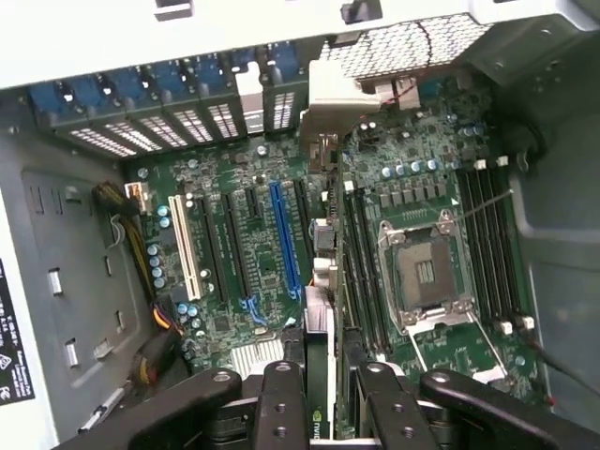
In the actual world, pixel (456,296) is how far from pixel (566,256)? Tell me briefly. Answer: They're about 4 inches apart.
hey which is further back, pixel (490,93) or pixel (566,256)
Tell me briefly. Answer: pixel (490,93)
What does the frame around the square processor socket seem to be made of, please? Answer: Silver-coloured metal
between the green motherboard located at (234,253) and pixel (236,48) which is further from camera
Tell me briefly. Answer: The green motherboard located at (234,253) is the more distant one.
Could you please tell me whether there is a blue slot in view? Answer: Yes, there is a blue slot in view.
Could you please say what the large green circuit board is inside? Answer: The large green circuit board is inside an open computer case.
